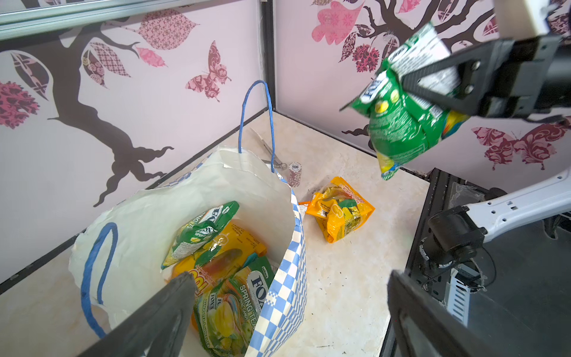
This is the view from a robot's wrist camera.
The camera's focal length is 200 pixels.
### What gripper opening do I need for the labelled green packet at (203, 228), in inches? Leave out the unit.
2.2

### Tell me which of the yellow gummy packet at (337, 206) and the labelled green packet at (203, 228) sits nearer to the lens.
labelled green packet

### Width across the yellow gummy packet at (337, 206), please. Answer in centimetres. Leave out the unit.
13.3

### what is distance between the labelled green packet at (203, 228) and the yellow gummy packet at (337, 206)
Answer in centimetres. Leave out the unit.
30.8

